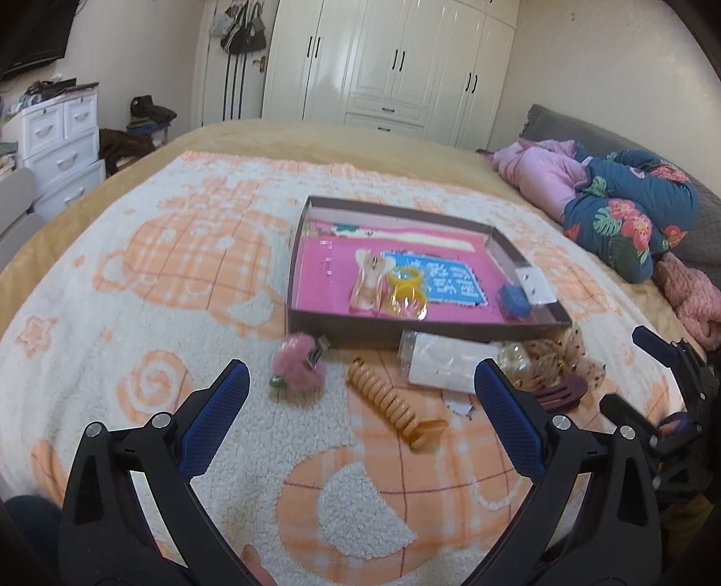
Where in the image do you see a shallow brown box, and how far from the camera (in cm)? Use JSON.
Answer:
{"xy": [400, 325], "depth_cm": 20.7}

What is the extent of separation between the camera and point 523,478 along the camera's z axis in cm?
14.0

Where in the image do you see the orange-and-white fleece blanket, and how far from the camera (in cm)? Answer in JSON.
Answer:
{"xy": [149, 280], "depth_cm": 22.9}

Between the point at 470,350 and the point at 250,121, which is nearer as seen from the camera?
the point at 470,350

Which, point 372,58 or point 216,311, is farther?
point 372,58

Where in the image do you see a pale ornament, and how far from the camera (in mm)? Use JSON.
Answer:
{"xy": [370, 282], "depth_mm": 250}

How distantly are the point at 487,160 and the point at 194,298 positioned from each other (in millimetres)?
1940

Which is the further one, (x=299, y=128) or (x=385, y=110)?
(x=385, y=110)

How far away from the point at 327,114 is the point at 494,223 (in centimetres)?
236.6

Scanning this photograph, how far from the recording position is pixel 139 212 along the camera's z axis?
1.045 feet

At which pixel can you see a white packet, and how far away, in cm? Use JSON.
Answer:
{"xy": [446, 361], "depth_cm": 19.9}

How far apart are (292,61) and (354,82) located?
2.058ft

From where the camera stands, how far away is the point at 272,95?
2040 mm

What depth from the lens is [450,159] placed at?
116.3 cm

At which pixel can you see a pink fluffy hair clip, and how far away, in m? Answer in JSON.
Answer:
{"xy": [300, 368], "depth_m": 0.166}

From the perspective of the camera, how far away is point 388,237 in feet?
1.252

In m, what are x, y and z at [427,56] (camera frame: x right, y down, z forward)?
(0.645, -2.216, 1.925)

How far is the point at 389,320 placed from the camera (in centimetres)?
20.4

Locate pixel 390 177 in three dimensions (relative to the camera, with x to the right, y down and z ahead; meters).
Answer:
(0.073, -0.259, 0.622)

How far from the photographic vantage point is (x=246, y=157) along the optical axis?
598 mm

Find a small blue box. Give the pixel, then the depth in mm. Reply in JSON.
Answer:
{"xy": [514, 300], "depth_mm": 279}

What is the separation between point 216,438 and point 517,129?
9.828 ft

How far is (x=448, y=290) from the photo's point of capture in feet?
1.013
